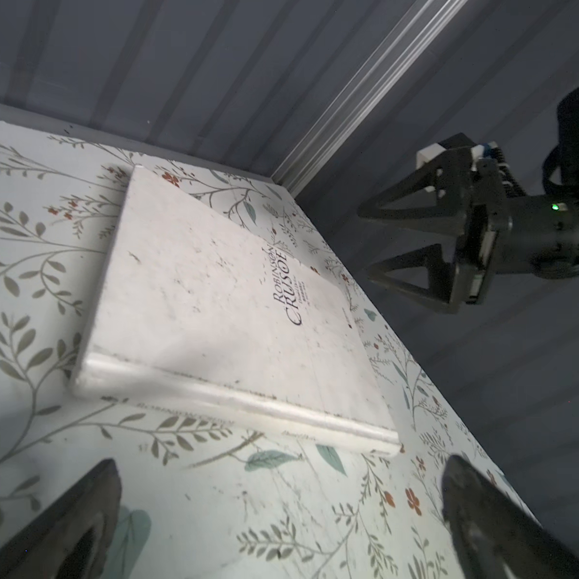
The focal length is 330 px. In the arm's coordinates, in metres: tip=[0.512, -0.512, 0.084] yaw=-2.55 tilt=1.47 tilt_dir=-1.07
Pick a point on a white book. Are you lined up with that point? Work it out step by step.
White book: pixel (222, 334)
Spot straight below the gripper: (174, 544)
Error right in the image ≈ -0.007 m, after correcting for the viewing angle (in raw pixels, the point is right of the landing spot)
Error up in the image ≈ 0.083 m
Image right, in the arm's axes = (cos(yaw), sin(yaw)) = (cos(-2.55), sin(-2.55)) = (-0.830, -0.558)
Image up, in the arm's axes = (-sin(yaw), cos(yaw)) = (0.558, -0.830)
Move = error right × image right + error up × image up = -0.007 × (-0.830, -0.558) + 0.083 × (0.558, -0.830) = (0.052, -0.065) m
Goal = tip + move = (0.512, -0.512) + (0.052, -0.065) = (0.564, -0.577) m
Length of the move = √(0.052² + (-0.065)²) = 0.083 m
Lined up (within 0.02 m)? 0.083 ≥ 0.02, so no
